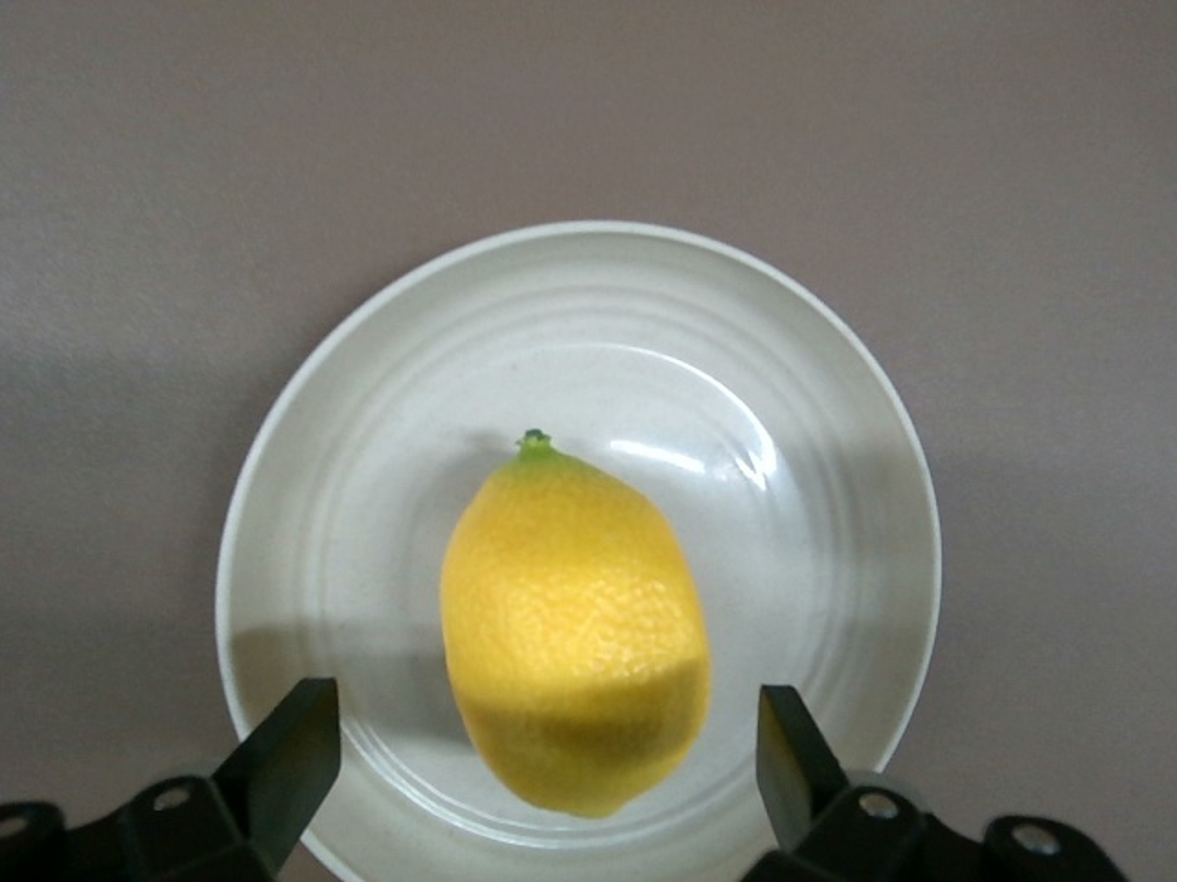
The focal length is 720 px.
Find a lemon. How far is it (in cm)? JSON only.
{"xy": [574, 633], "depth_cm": 14.8}
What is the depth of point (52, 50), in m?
0.175
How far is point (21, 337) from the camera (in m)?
0.177
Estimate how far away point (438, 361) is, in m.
0.188
